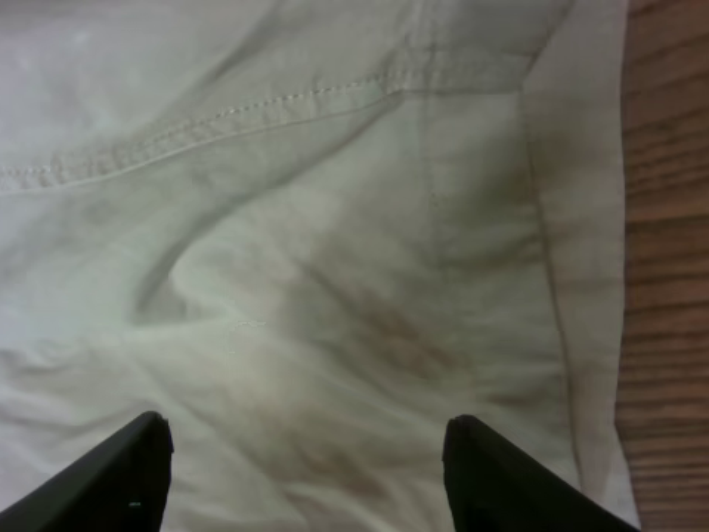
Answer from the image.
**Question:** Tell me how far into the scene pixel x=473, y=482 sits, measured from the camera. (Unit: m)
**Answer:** About 0.082 metres

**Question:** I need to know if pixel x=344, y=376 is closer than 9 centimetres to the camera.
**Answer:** No

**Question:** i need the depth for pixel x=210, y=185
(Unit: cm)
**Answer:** About 16.6 centimetres

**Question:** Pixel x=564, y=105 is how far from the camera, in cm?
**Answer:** About 14.5 centimetres

